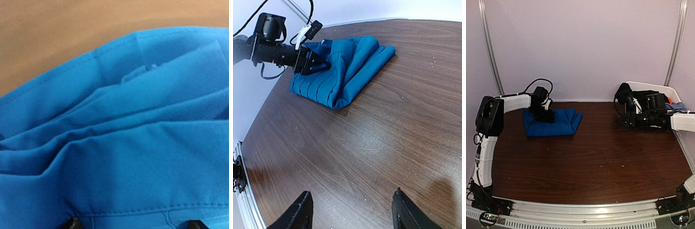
How far does the hand have to reach forward to get level with the folded royal-blue garment near column 144, row 135 (centimetres)? Leave out the unit.
1.8
The folded royal-blue garment near column 144, row 135 — how much sideways and how much up or down to line up (centimetres)?
right: 0.5 and up: 5.0
